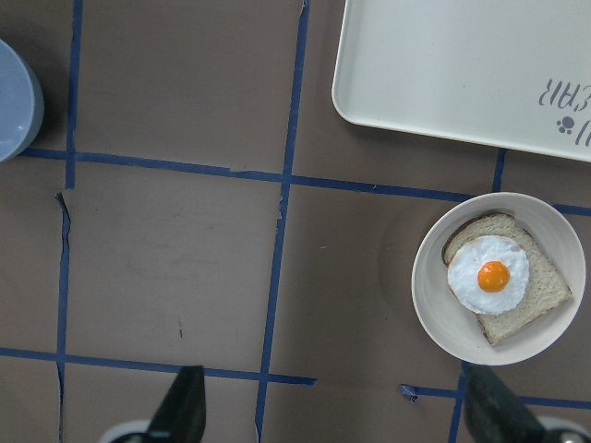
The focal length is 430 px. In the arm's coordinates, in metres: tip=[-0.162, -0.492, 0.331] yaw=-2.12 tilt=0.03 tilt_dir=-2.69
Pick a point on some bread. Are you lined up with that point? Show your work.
Bread: at (547, 291)
Where the gripper would land: (302, 237)
Offset right in the image ≈ 0.278 m
Offset up in the image ≈ -0.062 m
Image right, in the arm's axes = (cos(yaw), sin(yaw)) = (cos(-2.12), sin(-2.12)) = (-0.522, -0.853)
Image up, in the arm's axes = (-sin(yaw), cos(yaw)) = (0.853, -0.522)
Move = offset right × image right + offset up × image up = 0.278 × (-0.522, -0.853) + (-0.062) × (0.853, -0.522) = (-0.198, -0.205) m
New position = tip + move = (-0.162, -0.492) + (-0.198, -0.205) = (-0.360, -0.697) m
Length of the move = √((-0.198)² + (-0.205)²) = 0.285 m
Lined up (within 0.02 m)? 0.285 ≥ 0.02, so no
